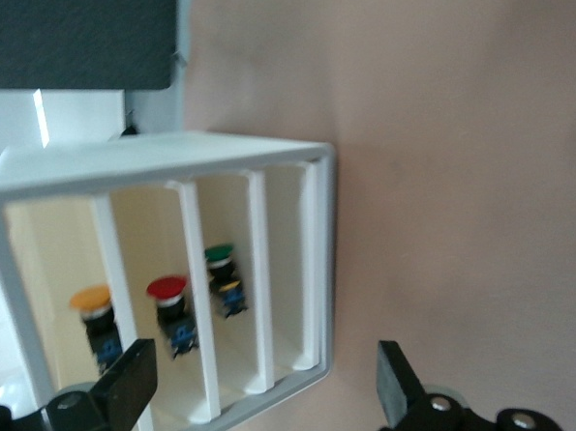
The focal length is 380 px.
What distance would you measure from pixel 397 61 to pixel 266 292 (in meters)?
0.24

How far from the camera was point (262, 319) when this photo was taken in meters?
0.39

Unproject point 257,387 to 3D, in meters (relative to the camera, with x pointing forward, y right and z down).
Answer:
(0.413, -0.033, 0.192)

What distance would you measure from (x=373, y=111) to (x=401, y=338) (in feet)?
0.70

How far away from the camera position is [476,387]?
0.969 ft

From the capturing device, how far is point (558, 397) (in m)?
0.25

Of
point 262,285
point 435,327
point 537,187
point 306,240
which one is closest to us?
point 537,187

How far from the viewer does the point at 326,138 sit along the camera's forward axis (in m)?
0.39

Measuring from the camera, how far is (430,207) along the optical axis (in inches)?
11.95

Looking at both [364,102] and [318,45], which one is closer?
[364,102]

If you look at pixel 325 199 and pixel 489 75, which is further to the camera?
pixel 325 199

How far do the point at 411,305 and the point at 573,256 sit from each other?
0.14 metres

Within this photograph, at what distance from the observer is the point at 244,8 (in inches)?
19.08

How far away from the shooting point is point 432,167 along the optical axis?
296 mm

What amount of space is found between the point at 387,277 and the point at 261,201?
0.14 metres

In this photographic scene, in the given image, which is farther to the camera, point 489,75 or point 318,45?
point 318,45

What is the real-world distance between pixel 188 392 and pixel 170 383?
21 millimetres

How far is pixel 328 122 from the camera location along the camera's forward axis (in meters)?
0.39

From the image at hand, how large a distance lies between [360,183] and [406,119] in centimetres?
7.8

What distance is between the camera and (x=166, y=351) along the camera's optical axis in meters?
0.39

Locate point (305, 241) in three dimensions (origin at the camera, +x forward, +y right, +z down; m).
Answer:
(0.416, 0.019, 0.028)

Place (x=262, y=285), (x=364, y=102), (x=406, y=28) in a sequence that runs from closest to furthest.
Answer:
(x=406, y=28) → (x=364, y=102) → (x=262, y=285)

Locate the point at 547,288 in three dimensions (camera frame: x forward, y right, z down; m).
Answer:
(0.240, 0.169, 0.047)
